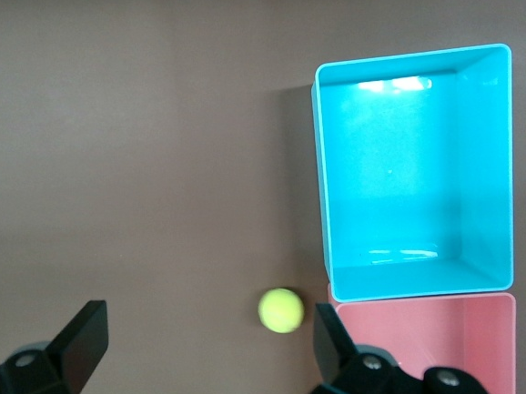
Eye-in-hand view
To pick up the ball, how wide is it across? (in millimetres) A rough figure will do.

For the ball, the width is 76mm.

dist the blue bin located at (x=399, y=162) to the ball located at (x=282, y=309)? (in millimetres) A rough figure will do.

A string stretched from the blue bin to the ball would measure 291mm.

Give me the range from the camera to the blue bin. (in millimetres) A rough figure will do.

The depth at the blue bin is 542mm.

